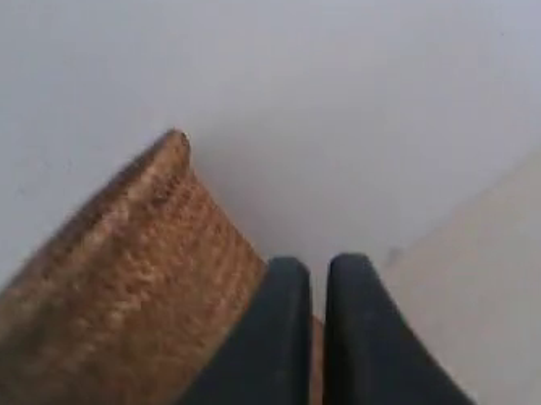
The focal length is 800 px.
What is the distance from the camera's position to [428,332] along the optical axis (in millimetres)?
627

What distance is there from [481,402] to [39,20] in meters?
0.444

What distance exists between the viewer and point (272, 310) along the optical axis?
99 millimetres

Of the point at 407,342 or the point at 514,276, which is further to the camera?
the point at 514,276

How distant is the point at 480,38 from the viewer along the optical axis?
63.7 centimetres

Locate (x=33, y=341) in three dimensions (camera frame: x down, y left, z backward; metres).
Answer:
(0.083, 0.144, -0.517)

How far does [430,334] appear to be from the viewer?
623 millimetres

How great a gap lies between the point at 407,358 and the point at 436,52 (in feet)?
1.929

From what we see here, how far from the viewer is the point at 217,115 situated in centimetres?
69.1

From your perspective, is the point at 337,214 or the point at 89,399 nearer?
the point at 89,399

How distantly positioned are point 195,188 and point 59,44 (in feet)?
0.615

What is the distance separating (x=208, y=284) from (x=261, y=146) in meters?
0.178

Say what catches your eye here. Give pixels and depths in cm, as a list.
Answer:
- basket (97, 311): 52.3 cm

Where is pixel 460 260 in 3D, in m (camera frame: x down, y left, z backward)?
(0.047, -0.157, -0.664)

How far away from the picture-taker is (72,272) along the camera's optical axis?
50.7 cm

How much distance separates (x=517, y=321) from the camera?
21.46 inches

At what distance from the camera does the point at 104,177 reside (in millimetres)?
720

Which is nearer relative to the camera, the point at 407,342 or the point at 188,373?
the point at 407,342
